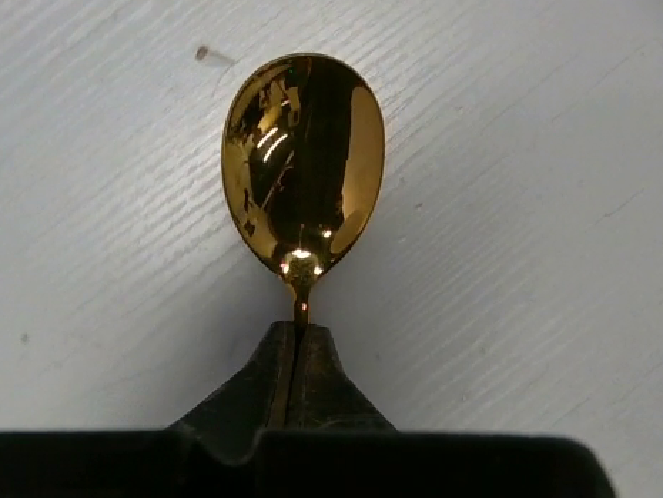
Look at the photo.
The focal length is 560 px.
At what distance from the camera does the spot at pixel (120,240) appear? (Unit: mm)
Roughly 145 millimeters
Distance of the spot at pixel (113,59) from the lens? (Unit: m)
Roughly 0.142 meters
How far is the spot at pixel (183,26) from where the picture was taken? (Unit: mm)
Roughly 143 millimeters
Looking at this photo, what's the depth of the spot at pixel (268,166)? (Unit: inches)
Roughly 5.3 inches
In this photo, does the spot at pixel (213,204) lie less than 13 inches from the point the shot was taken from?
Yes
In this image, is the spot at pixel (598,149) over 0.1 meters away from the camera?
Yes
